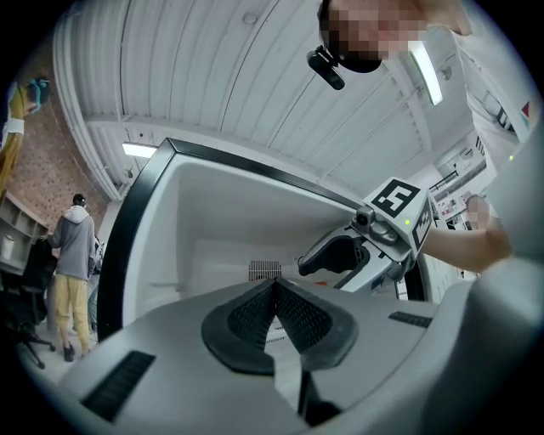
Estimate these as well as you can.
Query: If I'm looking through this camera, how far away is point 297,142?
A: 3.45 meters
B: 1.68 meters
Result: B
Query: What's the straight distance from point 271,189 over to point 352,143?
A: 4.90 meters
B: 2.24 meters
Result: B
Query: camera to point 271,189 distance pls
A: 0.14 meters
B: 0.07 meters
Result: A
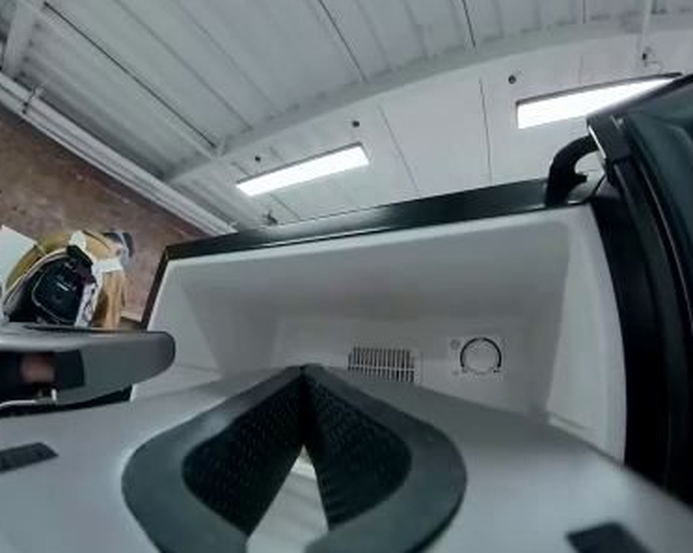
Query: If I'm looking through this camera, how far away is point 205,345?
A: 0.31 meters
B: 0.65 meters
Result: A
Query: What's the straight distance from point 166,45 over to point 53,101?
A: 1.57 meters
B: 5.25 meters
C: 9.60 meters
D: 2.87 meters
Result: A
Query: camera to point 53,101 distance pls
A: 1.44 meters
B: 2.67 meters
Result: A
